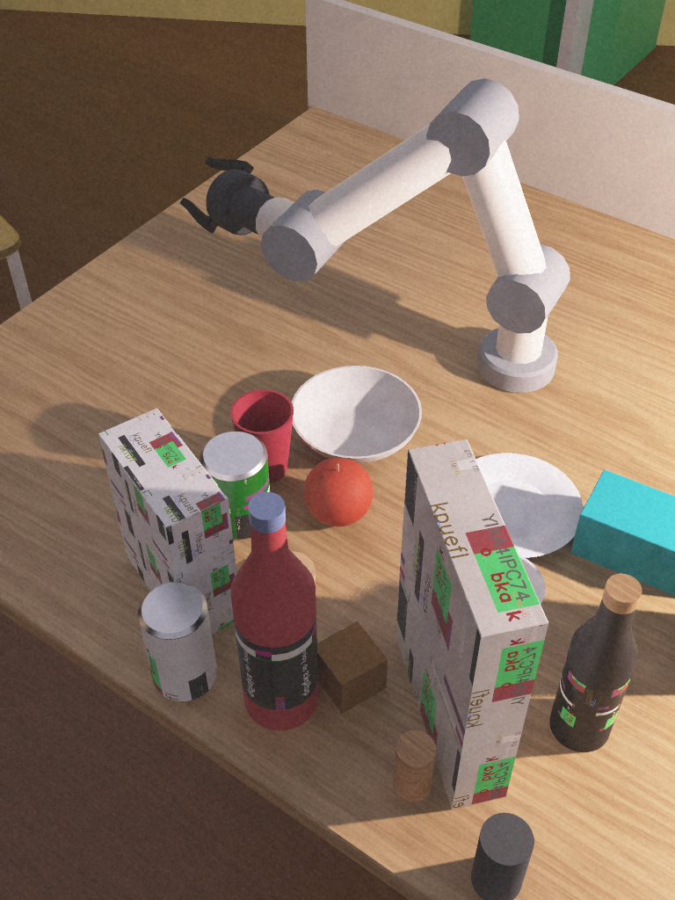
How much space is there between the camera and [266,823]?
189.7cm

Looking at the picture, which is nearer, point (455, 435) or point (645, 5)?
point (455, 435)

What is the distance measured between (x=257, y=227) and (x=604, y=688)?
0.700 metres

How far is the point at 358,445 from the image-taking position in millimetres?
1336

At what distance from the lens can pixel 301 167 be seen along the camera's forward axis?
177.2 cm

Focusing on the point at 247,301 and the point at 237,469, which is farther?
the point at 247,301

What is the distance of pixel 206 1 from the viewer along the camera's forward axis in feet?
12.994

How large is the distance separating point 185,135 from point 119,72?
495mm

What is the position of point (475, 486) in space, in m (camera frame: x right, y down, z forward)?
(0.115, 0.031, 0.906)

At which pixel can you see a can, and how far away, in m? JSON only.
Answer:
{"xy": [178, 641], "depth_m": 1.013}

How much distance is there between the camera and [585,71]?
3606 mm

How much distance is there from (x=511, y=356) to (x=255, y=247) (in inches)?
18.06

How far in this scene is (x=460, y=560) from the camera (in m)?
0.853

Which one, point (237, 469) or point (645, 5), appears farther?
point (645, 5)

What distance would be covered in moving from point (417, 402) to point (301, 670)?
437mm

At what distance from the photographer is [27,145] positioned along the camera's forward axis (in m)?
3.422

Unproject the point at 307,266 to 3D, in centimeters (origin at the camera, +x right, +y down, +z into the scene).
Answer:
(-3.6, -21.7, 127.8)

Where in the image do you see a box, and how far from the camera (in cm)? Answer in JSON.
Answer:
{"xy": [465, 622], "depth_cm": 84.3}

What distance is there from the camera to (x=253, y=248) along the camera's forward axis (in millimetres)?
1621
